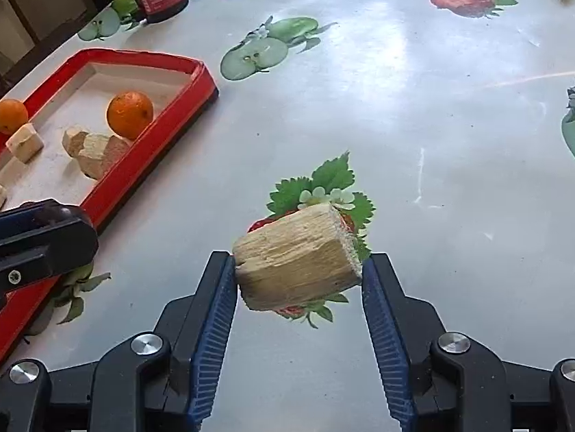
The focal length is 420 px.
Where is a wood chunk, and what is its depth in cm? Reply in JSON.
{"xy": [302, 257], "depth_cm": 11.7}
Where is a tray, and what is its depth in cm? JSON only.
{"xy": [78, 90], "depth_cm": 40.0}
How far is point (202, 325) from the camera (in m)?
0.086
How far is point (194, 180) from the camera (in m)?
0.259
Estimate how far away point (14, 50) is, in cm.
179.0
